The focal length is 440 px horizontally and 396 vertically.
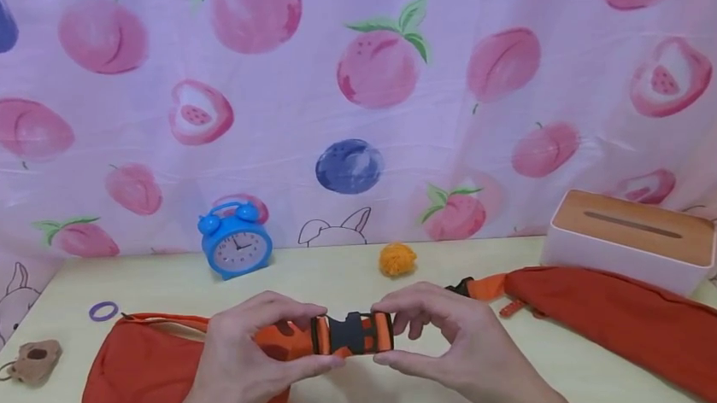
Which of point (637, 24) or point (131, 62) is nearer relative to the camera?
point (131, 62)

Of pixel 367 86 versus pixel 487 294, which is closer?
pixel 367 86

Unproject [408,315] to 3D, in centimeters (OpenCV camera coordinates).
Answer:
(4.9, 12.6, 44.6)

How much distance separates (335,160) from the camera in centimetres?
64.9

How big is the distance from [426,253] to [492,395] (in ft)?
1.270

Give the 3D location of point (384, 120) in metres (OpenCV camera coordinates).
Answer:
(0.035, -0.124, 0.624)

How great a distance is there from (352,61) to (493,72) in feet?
0.564

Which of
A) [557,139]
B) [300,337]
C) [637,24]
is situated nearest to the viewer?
[300,337]

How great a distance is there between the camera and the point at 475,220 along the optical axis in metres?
0.742

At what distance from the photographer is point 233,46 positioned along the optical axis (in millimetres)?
502

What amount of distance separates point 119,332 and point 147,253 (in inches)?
8.55

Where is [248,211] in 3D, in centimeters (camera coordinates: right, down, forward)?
(-17.3, 1.7, 67.3)

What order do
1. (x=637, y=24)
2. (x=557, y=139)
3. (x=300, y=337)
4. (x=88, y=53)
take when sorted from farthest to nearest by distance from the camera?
(x=557, y=139), (x=637, y=24), (x=88, y=53), (x=300, y=337)

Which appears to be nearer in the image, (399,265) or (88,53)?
(88,53)

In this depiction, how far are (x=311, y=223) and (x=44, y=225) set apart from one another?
0.427 m

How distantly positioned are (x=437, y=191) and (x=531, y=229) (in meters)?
0.198

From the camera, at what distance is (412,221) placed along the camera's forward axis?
724mm

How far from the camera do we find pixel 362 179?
0.676m

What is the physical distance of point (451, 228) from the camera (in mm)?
744

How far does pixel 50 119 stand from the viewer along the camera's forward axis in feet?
1.686

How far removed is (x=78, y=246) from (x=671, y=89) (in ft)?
2.877

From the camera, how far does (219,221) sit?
0.646 meters

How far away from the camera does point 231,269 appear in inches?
26.94
